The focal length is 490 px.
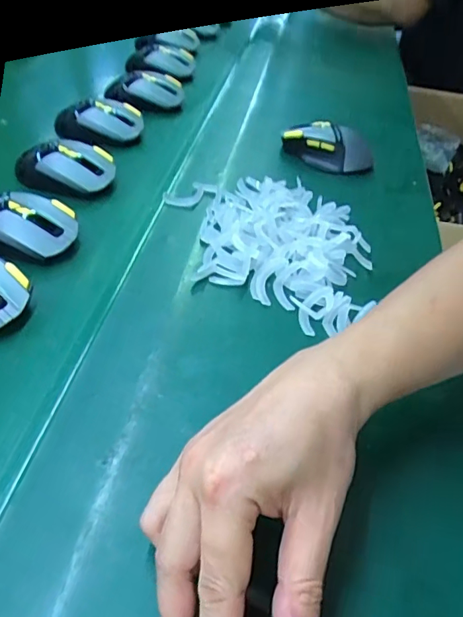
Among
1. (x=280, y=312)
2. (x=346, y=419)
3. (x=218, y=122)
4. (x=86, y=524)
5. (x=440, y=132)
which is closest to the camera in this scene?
(x=346, y=419)

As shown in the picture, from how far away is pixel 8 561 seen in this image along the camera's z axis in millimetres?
267

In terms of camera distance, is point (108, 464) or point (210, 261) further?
point (210, 261)

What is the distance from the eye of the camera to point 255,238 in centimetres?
47.7

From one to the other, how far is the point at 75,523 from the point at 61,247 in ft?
0.856

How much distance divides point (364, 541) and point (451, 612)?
61 mm

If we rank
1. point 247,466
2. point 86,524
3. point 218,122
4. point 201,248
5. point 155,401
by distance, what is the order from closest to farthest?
point 247,466, point 86,524, point 155,401, point 201,248, point 218,122

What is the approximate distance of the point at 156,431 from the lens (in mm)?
328

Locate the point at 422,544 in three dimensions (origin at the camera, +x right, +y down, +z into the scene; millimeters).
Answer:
(116, 143, 294)

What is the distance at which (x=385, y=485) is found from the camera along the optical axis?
0.996 feet

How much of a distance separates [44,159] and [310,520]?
48.0 cm

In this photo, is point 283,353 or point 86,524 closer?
point 86,524

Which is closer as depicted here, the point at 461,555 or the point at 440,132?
the point at 461,555

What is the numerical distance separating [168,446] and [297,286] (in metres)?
0.191

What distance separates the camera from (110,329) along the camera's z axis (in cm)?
40.8

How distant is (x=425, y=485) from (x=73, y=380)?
0.257 metres

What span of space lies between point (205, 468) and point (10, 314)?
0.238 metres

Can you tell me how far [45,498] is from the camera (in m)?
0.292

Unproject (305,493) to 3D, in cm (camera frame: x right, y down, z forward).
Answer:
(3.5, 8.8, 23.1)

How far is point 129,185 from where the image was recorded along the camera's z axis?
1.957 ft

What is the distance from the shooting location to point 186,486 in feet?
0.779

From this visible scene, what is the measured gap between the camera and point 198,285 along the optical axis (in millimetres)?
440

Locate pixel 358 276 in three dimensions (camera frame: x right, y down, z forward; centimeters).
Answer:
(12.2, -3.1, 46.6)
